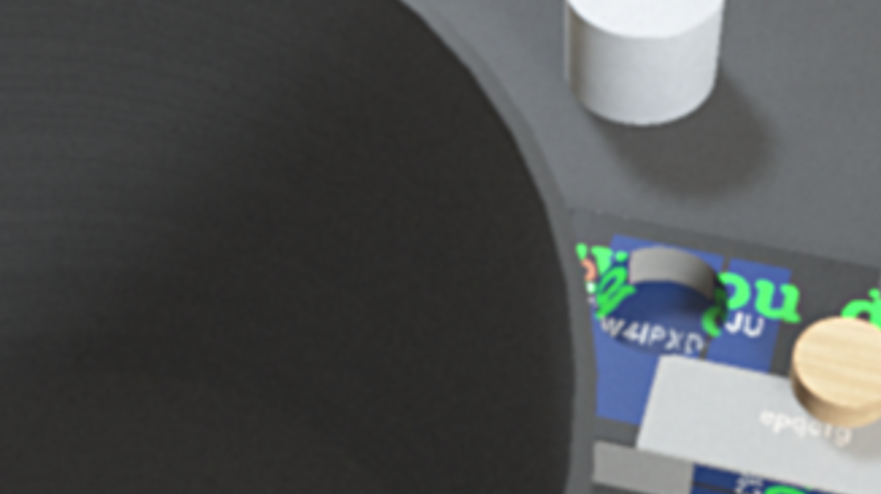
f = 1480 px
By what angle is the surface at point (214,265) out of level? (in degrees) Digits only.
76
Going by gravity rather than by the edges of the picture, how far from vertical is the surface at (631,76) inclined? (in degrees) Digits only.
0
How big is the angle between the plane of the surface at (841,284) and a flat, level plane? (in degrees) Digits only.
0
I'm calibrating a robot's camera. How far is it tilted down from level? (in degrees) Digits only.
50
